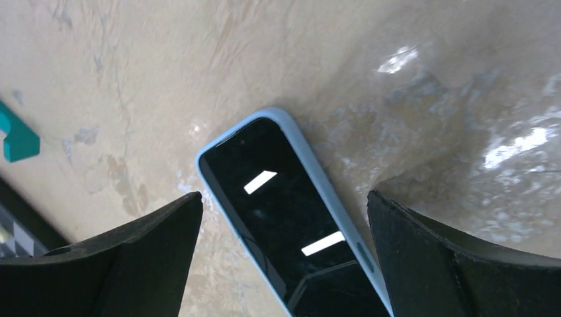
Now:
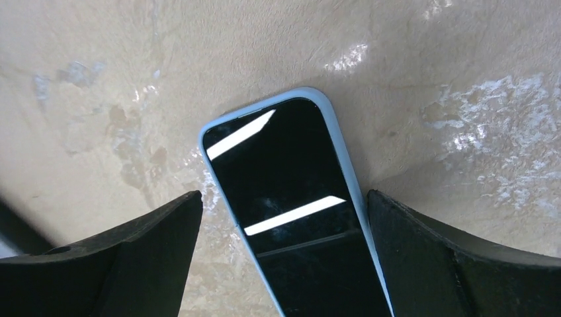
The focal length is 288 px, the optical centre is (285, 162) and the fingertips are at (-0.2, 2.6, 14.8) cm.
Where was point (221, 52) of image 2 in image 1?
[162, 110]
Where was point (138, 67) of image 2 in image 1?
[117, 127]
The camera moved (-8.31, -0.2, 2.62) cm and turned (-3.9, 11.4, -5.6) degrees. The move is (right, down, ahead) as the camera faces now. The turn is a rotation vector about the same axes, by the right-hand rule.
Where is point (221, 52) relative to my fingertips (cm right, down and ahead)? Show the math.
Same point in image 1: (162, 110)
Lens distortion: small
Without the rotation = (162, 110) rotated by (3.9, -11.4, 5.6) degrees = (92, 66)
Disparity in x = 92 - 221 = -129 px
Pixels from centre = 92 - 285 = -193 px
Depth = (focal length · move right - pixels from centre · move ahead) / disparity = (288 · (-8.31) - (-193) · 2.62) / (-129) = (-2393.28 - (-505.66)) / (-129) = -1887.62 / (-129) = 14.6 cm
Right of the camera = (x - centre x) · depth / focal length = (221 - 285) · 14.6 / 288 = -3.2 cm
Down from the camera = (y - centre y) · depth / focal length = (52 - 162) · 14.6 / 288 = -5.6 cm
Offset = (right, down, depth) - fingertips = (-3.2, -5.6, 14.6) - (-0.2, 2.6, 14.8) = (-3.0, -8.2, -0.2) cm
If I closed now, would that point be between the fingertips? no
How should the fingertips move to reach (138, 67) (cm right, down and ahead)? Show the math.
Same point in image 1: (117, 127)
Lens distortion: small
Without the rotation = (117, 127) rotated by (3.9, -11.4, 5.6) degrees = (32, 78)
Disparity in x = 32 - 138 = -106 px
Pixels from centre = 32 - 285 = -253 px
Depth = (focal length · move right - pixels from centre · move ahead) / disparity = (288 · (-8.31) - (-253) · 2.62) / (-106) = (-2393.28 - (-662.86)) / (-106) = -1730.42 / (-106) = 16.3 cm
Right of the camera = (x - centre x) · depth / focal length = (138 - 285) · 16.3 / 288 = -8.3 cm
Down from the camera = (y - centre y) · depth / focal length = (67 - 162) · 16.3 / 288 = -5.4 cm
Offset = (right, down, depth) - fingertips = (-8.3, -5.4, 16.3) - (-0.2, 2.6, 14.8) = (-8.1, -8.0, 1.5) cm
If I closed now, would that point be between the fingertips? no
